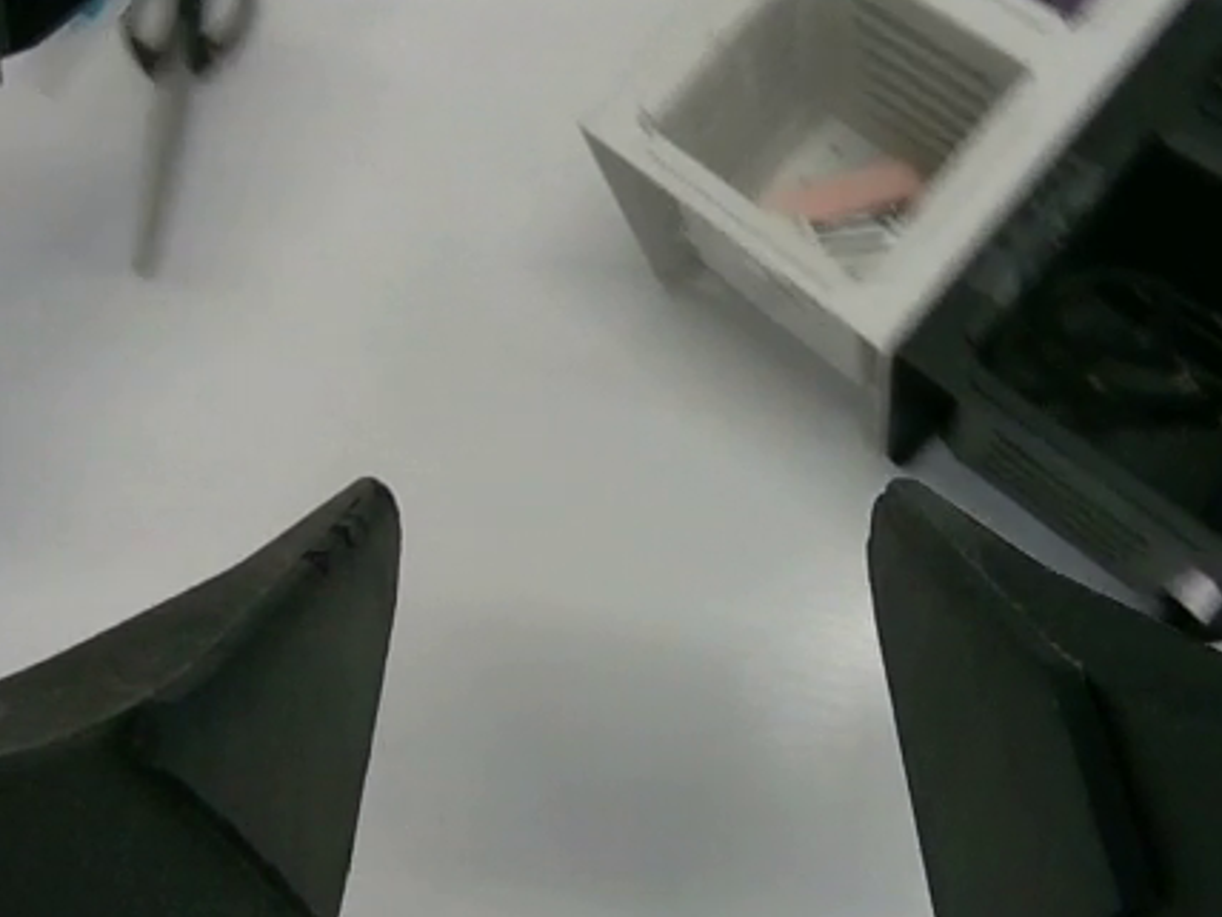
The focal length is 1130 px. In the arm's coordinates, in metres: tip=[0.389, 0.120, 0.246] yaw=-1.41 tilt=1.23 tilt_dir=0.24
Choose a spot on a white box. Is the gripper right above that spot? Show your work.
White box: pixel (852, 38)
Going straight down, the gripper lands at: (807, 672)
Gap right in the image ≈ 0.034 m
Gap up in the image ≈ 0.182 m
Image right, in the arm's axes = (cos(yaw), sin(yaw)) = (cos(-1.41), sin(-1.41)) = (0.160, -0.987)
Image up, in the arm's axes = (-sin(yaw), cos(yaw)) = (0.987, 0.160)
Move = gap right × image right + gap up × image up = 0.034 × (0.160, -0.987) + 0.182 × (0.987, 0.160) = (0.185, -0.004) m
Target = tip + move = (0.389, 0.120) + (0.185, -0.004) = (0.574, 0.116) m
Length of the move = √(0.185² + (-0.004)²) = 0.185 m
Lined up (within 0.02 m)? 0.185 ≥ 0.02, so no
